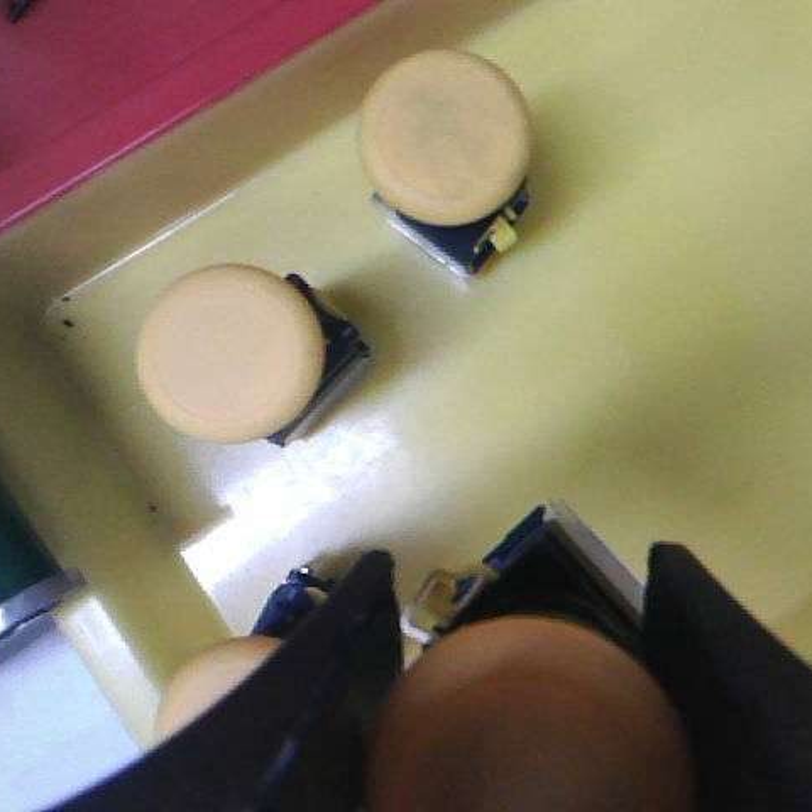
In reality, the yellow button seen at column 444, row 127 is 3.8cm wide.
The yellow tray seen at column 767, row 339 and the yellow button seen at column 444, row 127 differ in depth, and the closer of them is the yellow button.
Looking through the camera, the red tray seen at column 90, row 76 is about 25.6cm away.
